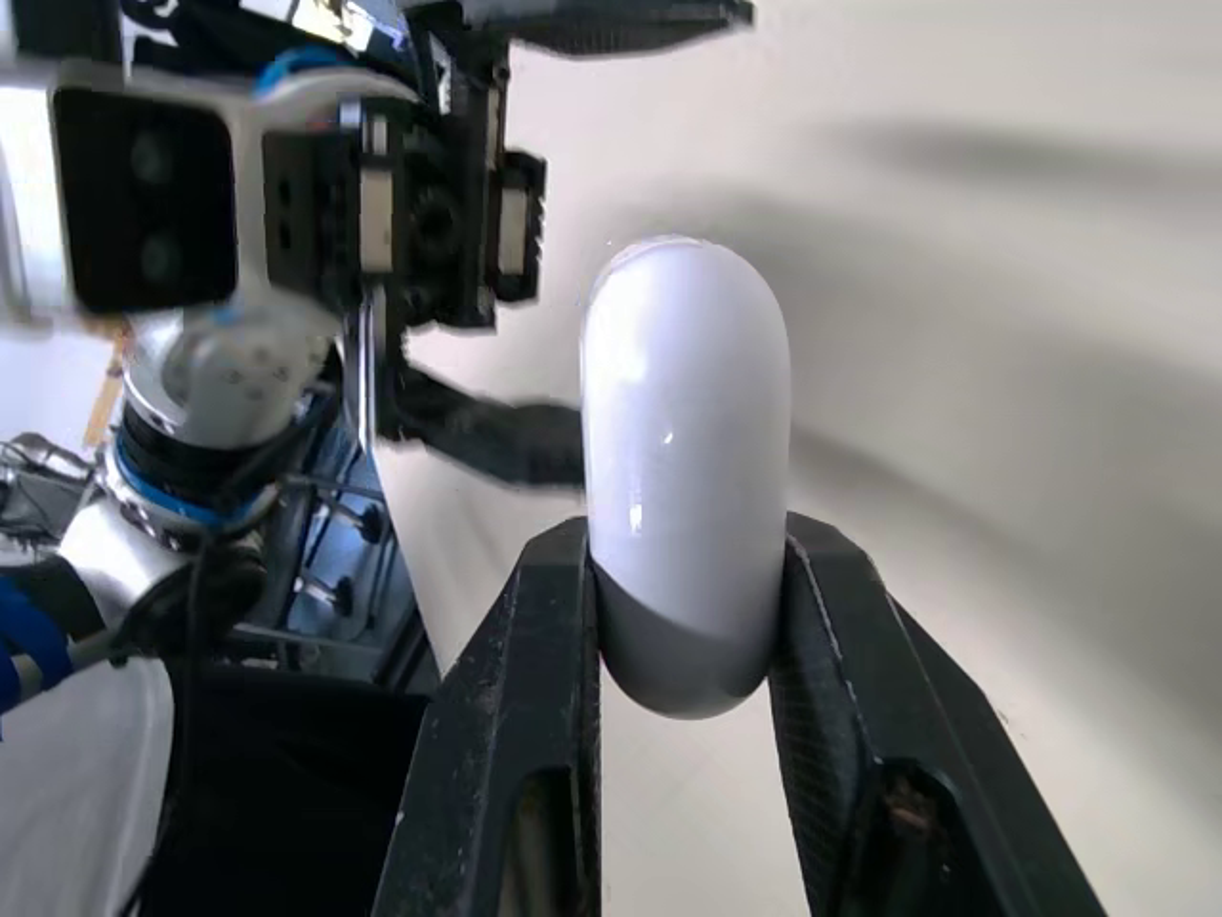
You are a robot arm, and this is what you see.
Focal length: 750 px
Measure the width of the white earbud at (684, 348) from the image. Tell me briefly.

The white earbud at (684, 348) has a width of 2.0 centimetres.

